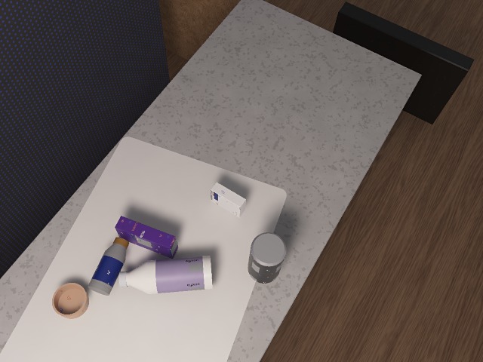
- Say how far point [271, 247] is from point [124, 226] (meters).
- approximately 0.296 metres
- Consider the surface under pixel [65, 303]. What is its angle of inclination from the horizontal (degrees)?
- approximately 0°
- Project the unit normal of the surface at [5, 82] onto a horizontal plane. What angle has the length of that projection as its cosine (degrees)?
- approximately 0°
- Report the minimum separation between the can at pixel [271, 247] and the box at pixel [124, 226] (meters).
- approximately 0.148 metres
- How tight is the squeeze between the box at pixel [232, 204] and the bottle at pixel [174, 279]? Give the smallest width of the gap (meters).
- approximately 0.114 metres
